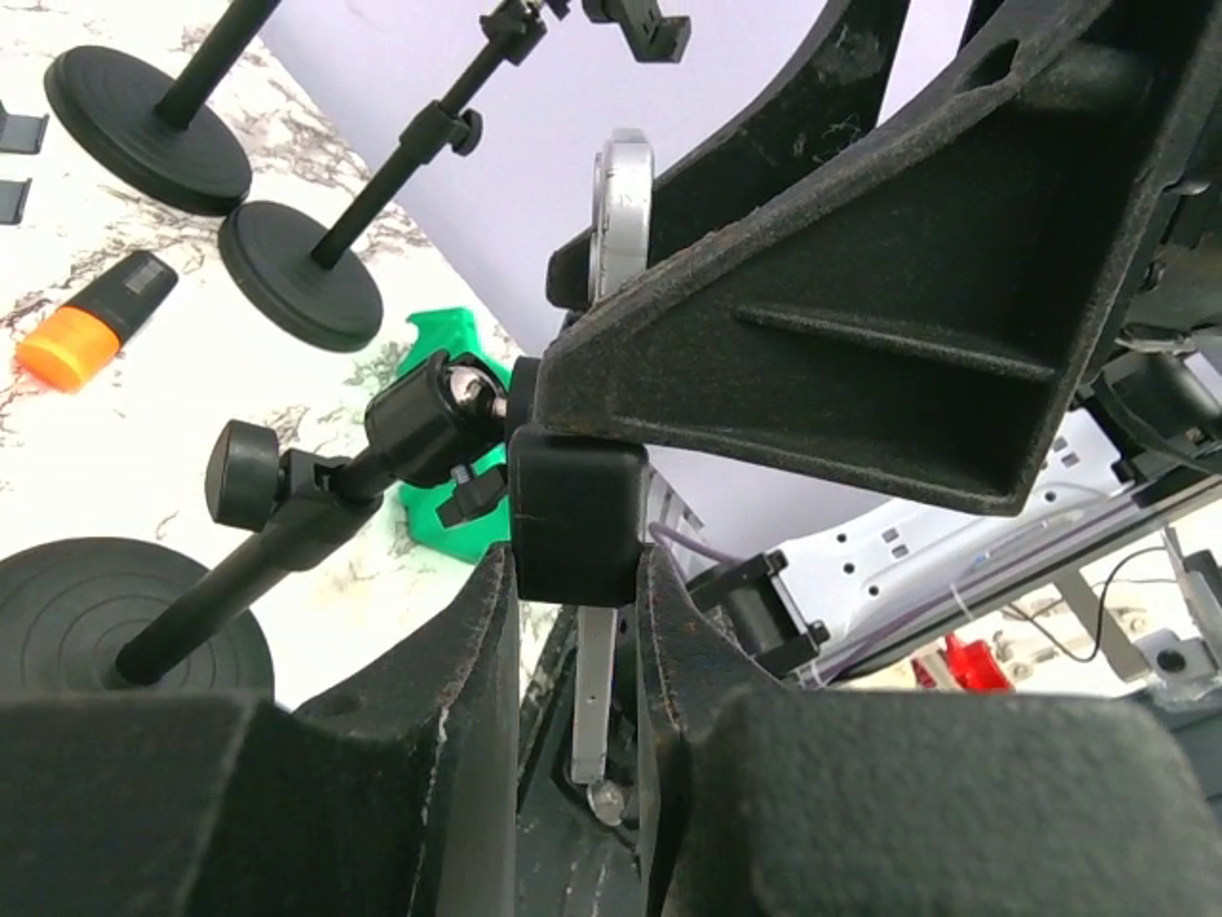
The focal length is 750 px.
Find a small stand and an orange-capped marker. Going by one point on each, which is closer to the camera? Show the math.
Small stand: at (142, 123), depth: about 42.5 cm
Orange-capped marker: at (65, 352), depth: about 30.6 cm
Depths: 30.6 < 42.5
Answer: orange-capped marker
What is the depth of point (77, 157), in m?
0.394
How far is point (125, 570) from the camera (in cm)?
27.9
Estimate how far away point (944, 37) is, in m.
0.574
